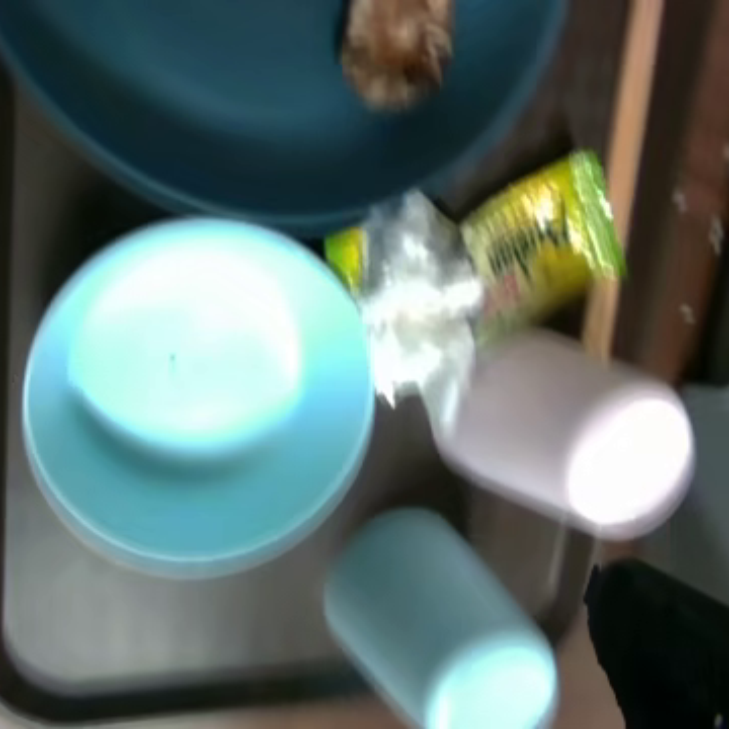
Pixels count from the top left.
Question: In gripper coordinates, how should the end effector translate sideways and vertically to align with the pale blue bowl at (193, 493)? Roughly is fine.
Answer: The in-plane displacement from the gripper axis to the pale blue bowl at (193, 493) amounts to 3 cm left and 8 cm down.

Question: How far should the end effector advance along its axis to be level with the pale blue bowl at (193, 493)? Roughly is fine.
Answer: Close to 14 cm.

